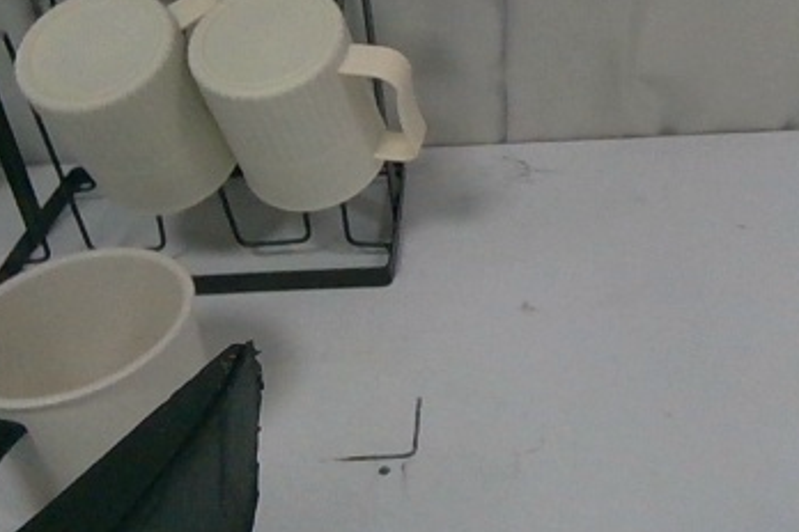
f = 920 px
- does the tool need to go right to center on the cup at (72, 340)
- Nope
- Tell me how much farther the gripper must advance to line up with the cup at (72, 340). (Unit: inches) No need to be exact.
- 9 inches
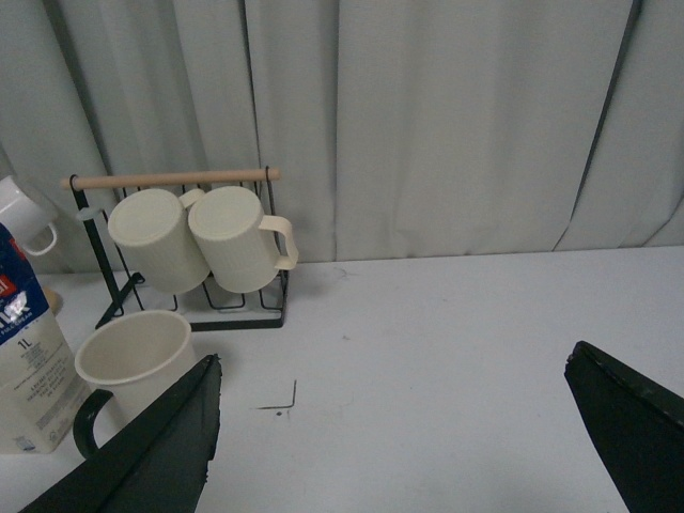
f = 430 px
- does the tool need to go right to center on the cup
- Nope
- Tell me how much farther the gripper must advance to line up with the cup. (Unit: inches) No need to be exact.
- 9 inches
